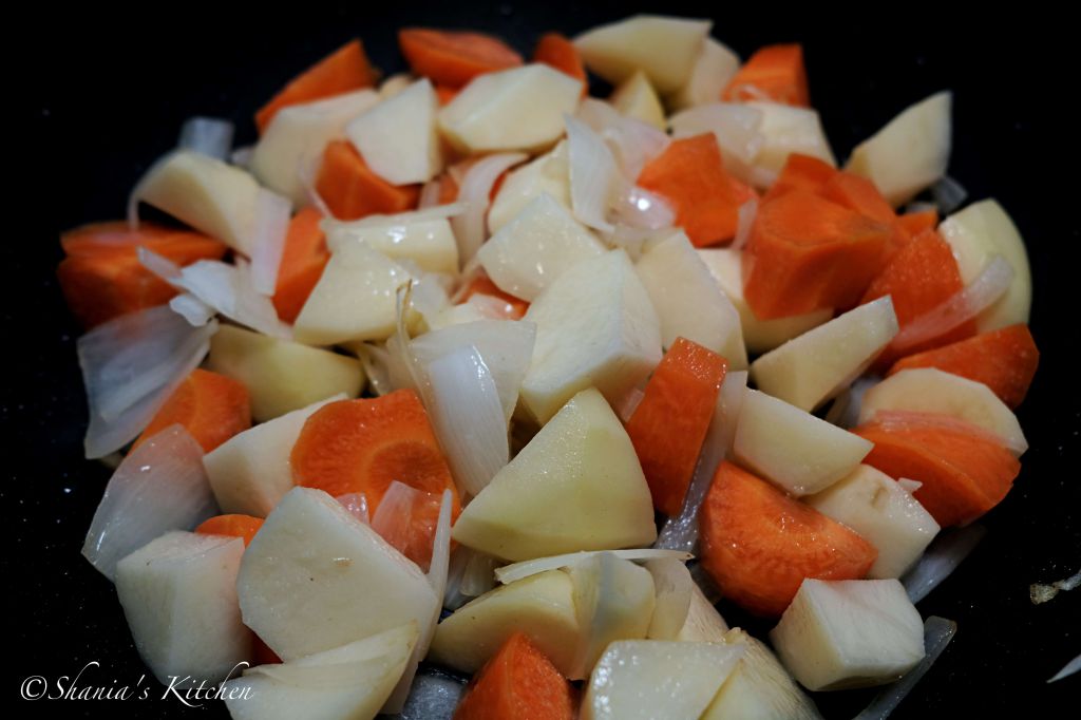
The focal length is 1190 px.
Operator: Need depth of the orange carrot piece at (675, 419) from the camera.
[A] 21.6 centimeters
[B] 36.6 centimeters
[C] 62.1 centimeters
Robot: A
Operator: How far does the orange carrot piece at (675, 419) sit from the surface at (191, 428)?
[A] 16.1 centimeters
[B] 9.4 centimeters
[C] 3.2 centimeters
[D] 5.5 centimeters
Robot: B
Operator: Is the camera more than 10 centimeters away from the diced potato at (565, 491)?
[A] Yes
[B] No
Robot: A
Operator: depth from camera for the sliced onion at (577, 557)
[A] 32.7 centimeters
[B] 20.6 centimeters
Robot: B
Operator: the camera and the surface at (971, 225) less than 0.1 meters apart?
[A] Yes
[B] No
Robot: B
